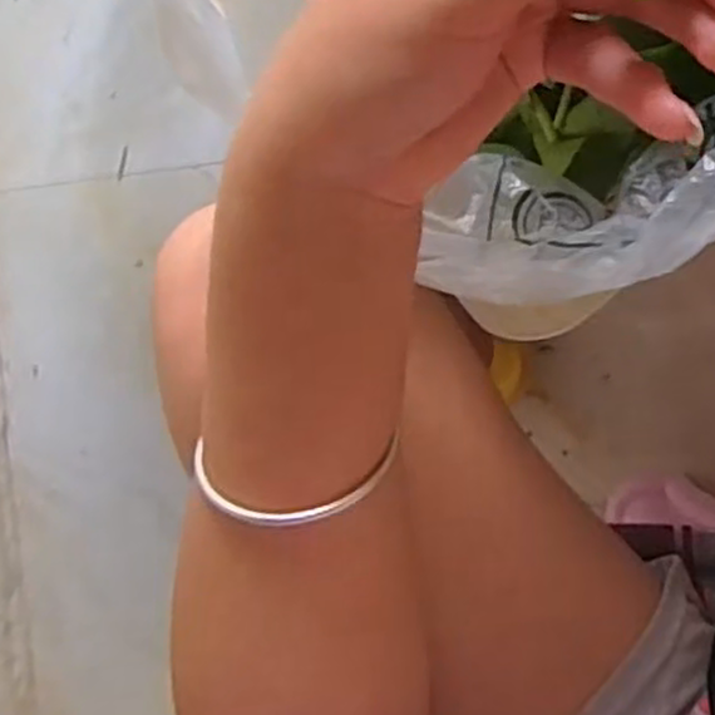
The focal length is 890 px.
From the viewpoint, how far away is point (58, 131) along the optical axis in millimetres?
961

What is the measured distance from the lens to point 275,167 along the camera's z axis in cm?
21.8

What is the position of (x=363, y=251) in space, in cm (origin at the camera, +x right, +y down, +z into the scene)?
(0.3, -2.9, 23.8)

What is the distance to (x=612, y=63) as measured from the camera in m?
0.206

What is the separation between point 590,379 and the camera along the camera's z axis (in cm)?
82.9

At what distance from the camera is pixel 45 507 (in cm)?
103.1

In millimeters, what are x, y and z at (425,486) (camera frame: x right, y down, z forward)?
(29, 47, 354)

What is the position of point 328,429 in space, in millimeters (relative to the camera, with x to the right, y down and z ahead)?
(-6, 19, 269)

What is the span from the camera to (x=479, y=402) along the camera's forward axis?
394 mm

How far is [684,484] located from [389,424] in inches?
24.13

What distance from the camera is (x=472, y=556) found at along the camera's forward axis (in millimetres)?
381

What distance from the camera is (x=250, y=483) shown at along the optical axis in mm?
282

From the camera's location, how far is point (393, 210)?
235 millimetres
